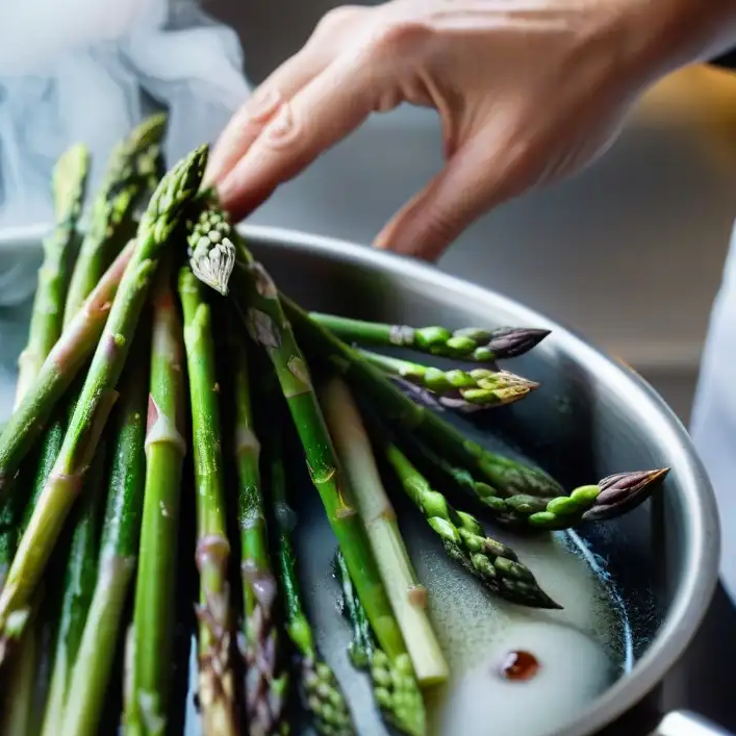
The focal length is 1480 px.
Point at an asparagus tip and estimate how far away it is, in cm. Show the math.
Position in the image: (624, 492)
Edges: (584, 516), (667, 467)
Apparent size = √((667 − 584)² + (516 − 467)²) = 96 px
Physical size ≈ 2.7 cm
Distance from the camera = focal length × physical size / apparent size = 1480 × 2.7 / 96 = 41.6 cm
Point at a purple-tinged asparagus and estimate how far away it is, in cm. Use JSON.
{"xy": [76, 445], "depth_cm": 40.8}
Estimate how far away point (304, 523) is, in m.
0.437
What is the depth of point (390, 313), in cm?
51.3
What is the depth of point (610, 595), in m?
0.424
